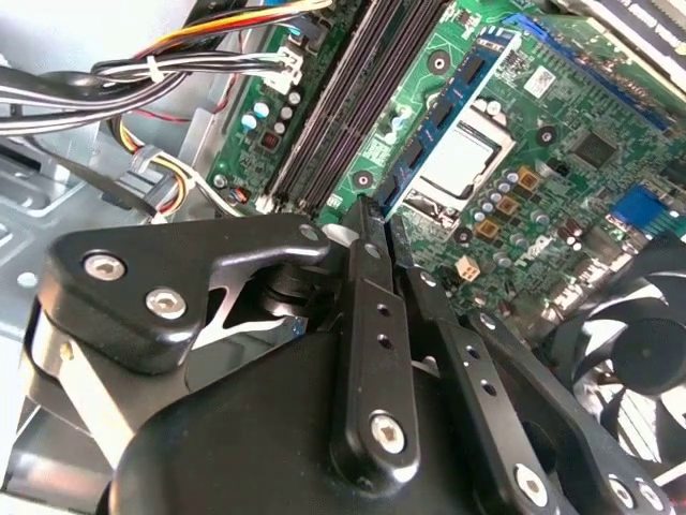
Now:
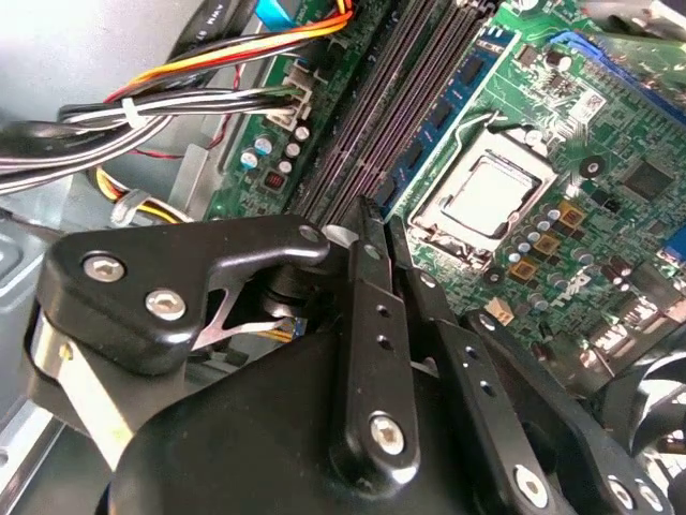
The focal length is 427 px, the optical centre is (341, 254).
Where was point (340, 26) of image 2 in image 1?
[327, 3]
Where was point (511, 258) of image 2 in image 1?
[476, 216]
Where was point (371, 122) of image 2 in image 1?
[353, 92]
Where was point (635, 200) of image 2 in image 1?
[584, 167]
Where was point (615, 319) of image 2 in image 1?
[573, 279]
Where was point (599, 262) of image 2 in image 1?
[556, 224]
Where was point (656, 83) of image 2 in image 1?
[589, 58]
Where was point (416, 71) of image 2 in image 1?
[391, 47]
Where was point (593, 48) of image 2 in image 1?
[538, 29]
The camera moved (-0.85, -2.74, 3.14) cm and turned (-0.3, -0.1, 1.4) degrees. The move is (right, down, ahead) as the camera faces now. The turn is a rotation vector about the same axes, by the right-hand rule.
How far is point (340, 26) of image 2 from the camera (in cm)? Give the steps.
In image 1: (327, 3)
Lens distortion: small
Corrected for the turn = (327, 3) rotated by (0.3, 0.1, -1.4) degrees = (322, 0)
Shift in y = 0 − 26 = -26 px
Pixels from centre = 0 − 254 = -254 px
Depth = (focal length × move down − pixels from centre × move ahead) ÷ shift = (427 × (-2.74) − (-254) × 3.14) ÷ (-26) = (-1169.98 − (-797.56)) ÷ (-26) = -372.42 ÷ (-26) = 14.3 cm
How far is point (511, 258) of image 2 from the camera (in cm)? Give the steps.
In image 1: (476, 216)
Lens distortion: small
Corrected for the turn = (476, 216) rotated by (0.3, 0.1, -1.4) degrees = (476, 210)
Shift in y = 210 − 258 = -48 px
Pixels from centre = 210 − 254 = -44 px
Depth = (focal length × move down − pixels from centre × move ahead) ÷ shift = (427 × (-2.74) − (-44) × 3.14) ÷ (-48) = (-1169.98 − (-138.16)) ÷ (-48) = -1031.82 ÷ (-48) = 21.5 cm
